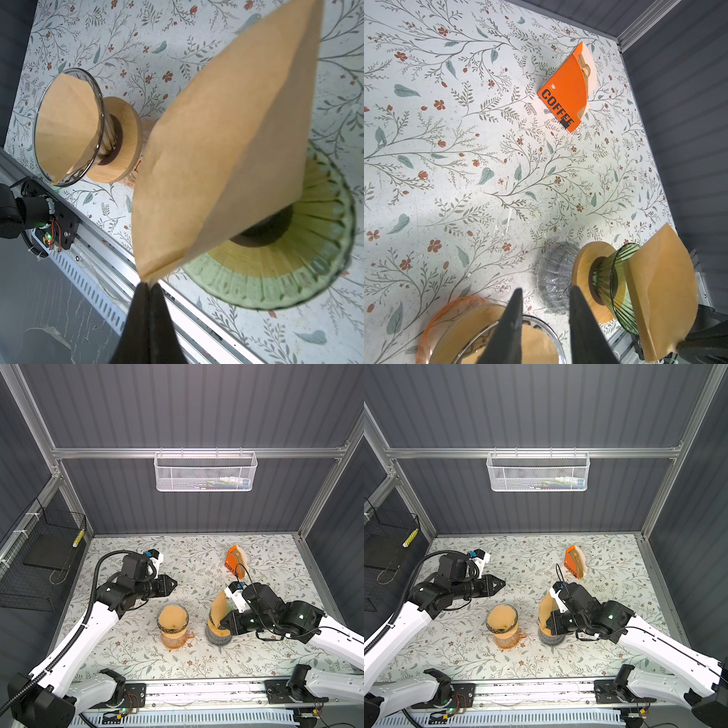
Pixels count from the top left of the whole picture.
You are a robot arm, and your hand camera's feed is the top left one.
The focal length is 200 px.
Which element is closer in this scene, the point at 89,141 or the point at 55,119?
the point at 89,141

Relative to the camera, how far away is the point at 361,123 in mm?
235

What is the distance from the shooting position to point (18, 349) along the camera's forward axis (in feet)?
1.482

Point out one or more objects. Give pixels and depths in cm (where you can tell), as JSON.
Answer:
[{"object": "green ribbed glass dripper", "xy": [279, 283]}, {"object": "brown paper coffee filter", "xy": [224, 142]}, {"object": "orange carafe", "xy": [70, 125], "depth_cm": 18.4}]

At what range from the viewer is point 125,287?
0.339 meters

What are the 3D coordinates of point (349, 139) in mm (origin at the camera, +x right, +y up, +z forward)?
(168, 41, 238)

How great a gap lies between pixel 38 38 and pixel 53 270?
1.730ft

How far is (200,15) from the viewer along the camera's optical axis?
0.300 m

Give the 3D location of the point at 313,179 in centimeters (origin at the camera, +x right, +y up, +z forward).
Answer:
(6.5, 0.1, 11.6)

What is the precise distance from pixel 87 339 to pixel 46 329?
13.2 centimetres

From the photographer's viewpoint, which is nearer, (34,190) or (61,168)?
(61,168)

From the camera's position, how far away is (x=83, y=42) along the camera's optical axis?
0.393 meters

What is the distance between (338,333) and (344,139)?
18.5cm

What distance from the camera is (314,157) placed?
0.366ft

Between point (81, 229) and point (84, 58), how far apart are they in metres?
0.329

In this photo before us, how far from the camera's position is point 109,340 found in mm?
344

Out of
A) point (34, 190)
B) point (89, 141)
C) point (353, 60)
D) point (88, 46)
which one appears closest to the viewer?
point (89, 141)

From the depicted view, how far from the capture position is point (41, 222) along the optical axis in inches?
15.14
